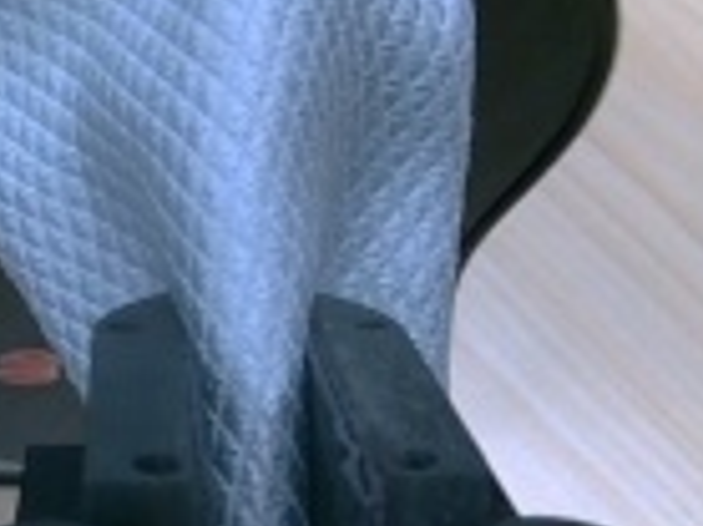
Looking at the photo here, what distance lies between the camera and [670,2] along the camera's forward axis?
395 millimetres

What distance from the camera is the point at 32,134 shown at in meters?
0.11

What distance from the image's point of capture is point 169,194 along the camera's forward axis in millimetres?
98

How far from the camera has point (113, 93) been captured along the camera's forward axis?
10.2cm

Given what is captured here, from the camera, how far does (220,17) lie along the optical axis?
98 millimetres

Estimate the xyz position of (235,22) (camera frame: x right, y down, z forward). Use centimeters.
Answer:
(-1.1, -2.1, 9.8)

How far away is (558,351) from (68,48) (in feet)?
0.86

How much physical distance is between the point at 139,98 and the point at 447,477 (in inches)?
1.83

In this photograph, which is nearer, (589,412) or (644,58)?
(589,412)

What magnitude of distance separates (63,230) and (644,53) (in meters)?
0.31

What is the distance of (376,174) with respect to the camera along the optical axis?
0.369 feet

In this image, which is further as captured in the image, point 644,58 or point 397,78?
point 644,58

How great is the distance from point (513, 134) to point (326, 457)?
11.9 centimetres

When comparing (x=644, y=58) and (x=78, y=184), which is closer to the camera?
(x=78, y=184)

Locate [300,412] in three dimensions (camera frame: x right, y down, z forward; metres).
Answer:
(-0.005, 0.013, 0.094)

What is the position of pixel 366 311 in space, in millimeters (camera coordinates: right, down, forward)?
(1, 4, 99)

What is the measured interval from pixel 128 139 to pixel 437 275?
0.04m

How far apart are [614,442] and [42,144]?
262 mm

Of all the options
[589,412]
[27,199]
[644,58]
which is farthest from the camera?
[644,58]

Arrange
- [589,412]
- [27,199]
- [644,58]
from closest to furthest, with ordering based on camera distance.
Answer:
1. [27,199]
2. [589,412]
3. [644,58]

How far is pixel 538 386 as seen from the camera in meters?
0.34

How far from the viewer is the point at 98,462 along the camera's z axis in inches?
2.90

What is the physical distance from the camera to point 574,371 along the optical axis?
34.5cm
